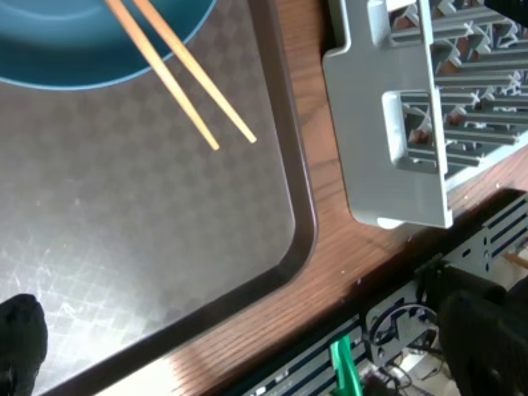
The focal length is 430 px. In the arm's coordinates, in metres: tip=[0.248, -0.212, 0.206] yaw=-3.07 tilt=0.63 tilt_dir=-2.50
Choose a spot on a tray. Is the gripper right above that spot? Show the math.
Tray: at (56, 196)
Spot straight below the gripper: (64, 177)
Offset right in the image: about -0.006 m
Offset up in the image: about -0.012 m
Image right, in the arm's axes = (cos(yaw), sin(yaw)) = (cos(-3.07), sin(-3.07)) = (-0.997, -0.072)
Image up, in the arm's axes = (-sin(yaw), cos(yaw)) = (0.072, -0.997)
Move = offset right * image right + offset up * image up = -0.006 * (-0.997, -0.072) + (-0.012) * (0.072, -0.997) = (0.005, 0.012) m
New position = tip + move = (0.248, -0.212) + (0.005, 0.012) = (0.253, -0.200) m
Distance to move = sqrt(0.005^2 + 0.012^2) = 0.013 m
Lined up (within 0.02 m)? 0.013 < 0.02, so yes
